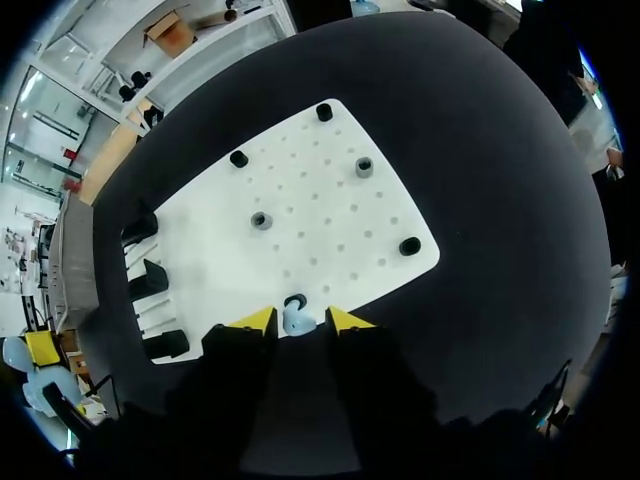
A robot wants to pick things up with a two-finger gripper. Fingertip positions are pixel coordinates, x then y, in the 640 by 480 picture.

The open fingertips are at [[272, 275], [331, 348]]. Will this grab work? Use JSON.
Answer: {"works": true}

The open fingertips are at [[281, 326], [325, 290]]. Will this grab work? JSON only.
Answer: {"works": true}

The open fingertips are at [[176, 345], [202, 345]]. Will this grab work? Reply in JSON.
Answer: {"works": true}

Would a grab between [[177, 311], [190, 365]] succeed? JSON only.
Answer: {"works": true}

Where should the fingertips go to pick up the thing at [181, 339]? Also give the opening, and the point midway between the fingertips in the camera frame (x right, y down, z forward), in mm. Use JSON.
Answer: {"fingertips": [[175, 308], [199, 369]], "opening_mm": 57, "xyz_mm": [-103, 91, 142]}

